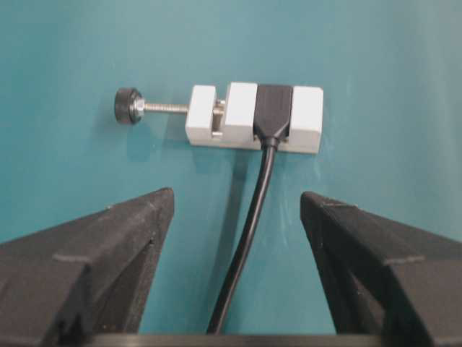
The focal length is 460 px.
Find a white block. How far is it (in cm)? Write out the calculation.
Pixel: (199, 116)
Opposite edges: (197, 140), (204, 85)
Size in the image = √((204 − 197)² + (140 − 85)²) = 55 px
Actual size ≈ 2.8 cm
Depth = focal length × actual size ÷ size in the image = 460 × 2.8 ÷ 55 = 23.4 cm
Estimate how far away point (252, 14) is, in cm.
27.9
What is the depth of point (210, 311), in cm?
19.8
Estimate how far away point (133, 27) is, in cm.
28.1
